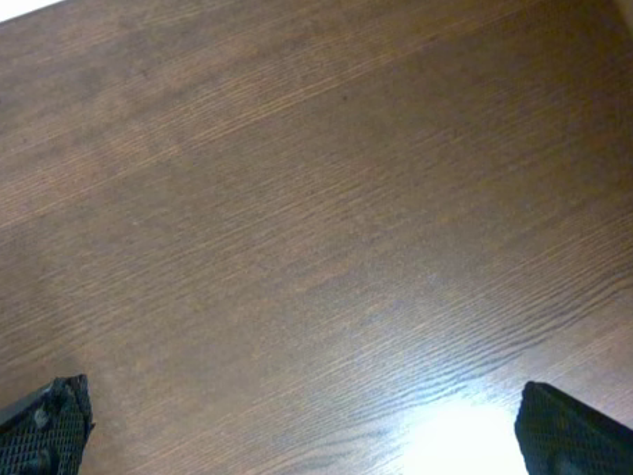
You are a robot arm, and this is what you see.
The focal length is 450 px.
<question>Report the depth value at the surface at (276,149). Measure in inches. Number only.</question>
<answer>14.5</answer>
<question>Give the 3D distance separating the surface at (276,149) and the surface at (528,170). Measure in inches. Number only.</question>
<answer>8.7</answer>
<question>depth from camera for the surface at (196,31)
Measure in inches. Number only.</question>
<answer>14.5</answer>
